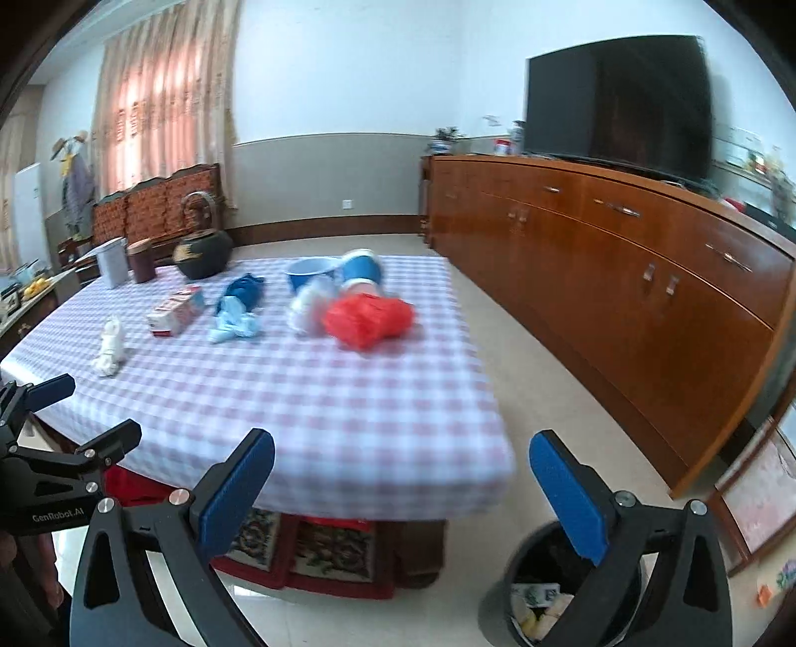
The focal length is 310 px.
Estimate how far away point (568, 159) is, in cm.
113.2
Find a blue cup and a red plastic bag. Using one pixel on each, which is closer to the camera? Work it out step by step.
Blue cup: pixel (360, 266), depth ≈ 40.8 cm
Red plastic bag: pixel (360, 320), depth ≈ 31.8 cm
Comparison: 31.8 < 40.8
Answer: red plastic bag
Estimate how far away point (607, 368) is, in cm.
85.6
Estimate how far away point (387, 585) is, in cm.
38.8
